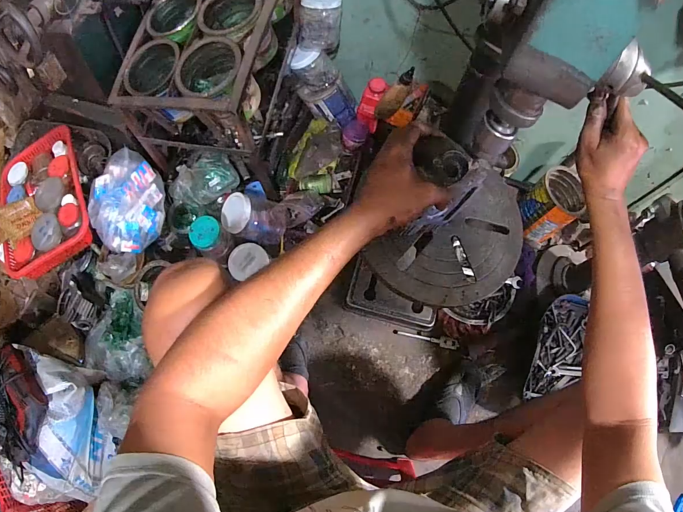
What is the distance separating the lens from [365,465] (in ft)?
2.441

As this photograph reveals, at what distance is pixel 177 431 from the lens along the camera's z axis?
0.228 meters

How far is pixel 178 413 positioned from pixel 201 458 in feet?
0.142

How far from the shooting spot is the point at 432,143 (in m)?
0.424

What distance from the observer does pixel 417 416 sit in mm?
780

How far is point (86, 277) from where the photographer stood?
0.720 m

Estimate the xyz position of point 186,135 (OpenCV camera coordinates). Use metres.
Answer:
(-0.445, -0.337, 0.893)

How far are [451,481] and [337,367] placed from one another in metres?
0.441

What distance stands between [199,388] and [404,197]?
10.94 inches

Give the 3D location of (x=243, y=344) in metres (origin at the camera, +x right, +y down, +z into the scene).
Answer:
(-0.084, 0.075, 0.287)

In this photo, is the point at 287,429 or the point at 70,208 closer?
the point at 287,429

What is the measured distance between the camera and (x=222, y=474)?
0.336 meters

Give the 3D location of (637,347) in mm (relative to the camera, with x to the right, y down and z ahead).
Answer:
(308, 100, 265)

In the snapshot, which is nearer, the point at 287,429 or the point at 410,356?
the point at 287,429

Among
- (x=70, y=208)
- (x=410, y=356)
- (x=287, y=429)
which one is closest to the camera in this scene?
(x=287, y=429)

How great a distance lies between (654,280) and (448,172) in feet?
3.056

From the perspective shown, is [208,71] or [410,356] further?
[410,356]

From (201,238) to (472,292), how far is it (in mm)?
529

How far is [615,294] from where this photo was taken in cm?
29.5

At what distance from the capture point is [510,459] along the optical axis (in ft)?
1.341

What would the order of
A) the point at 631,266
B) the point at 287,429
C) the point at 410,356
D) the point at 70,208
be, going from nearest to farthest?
the point at 631,266
the point at 287,429
the point at 70,208
the point at 410,356

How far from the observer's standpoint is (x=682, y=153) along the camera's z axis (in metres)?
0.571

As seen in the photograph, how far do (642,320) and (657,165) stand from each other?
2.350ft
